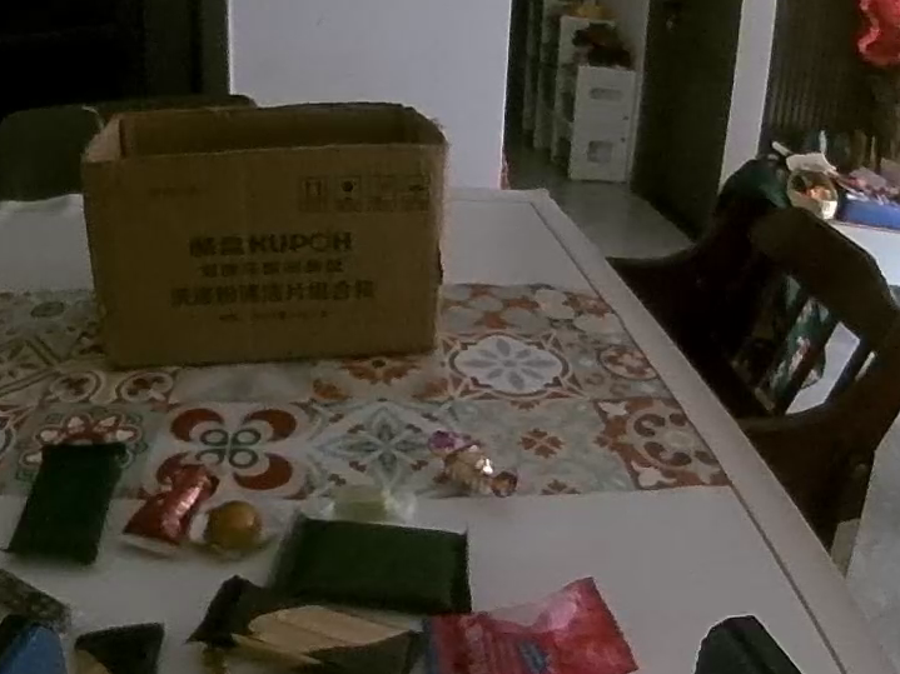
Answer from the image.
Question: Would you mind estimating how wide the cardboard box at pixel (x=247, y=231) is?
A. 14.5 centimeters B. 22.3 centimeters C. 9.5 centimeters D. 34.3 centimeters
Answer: B

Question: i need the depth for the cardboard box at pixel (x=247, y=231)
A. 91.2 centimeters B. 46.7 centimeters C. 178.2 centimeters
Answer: B

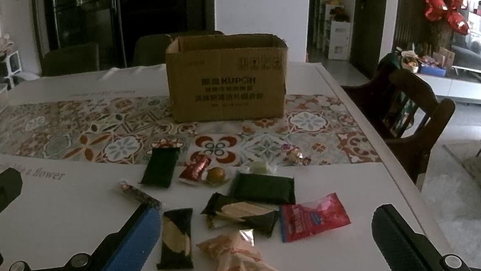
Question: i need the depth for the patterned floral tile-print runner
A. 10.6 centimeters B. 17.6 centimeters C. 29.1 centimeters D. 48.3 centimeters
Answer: D

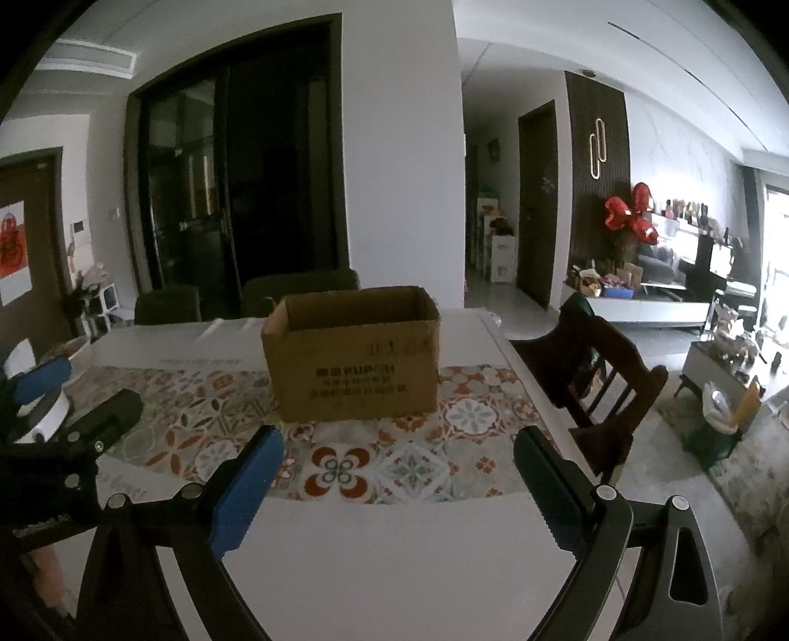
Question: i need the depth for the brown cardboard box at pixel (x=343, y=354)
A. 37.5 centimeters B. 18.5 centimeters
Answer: A

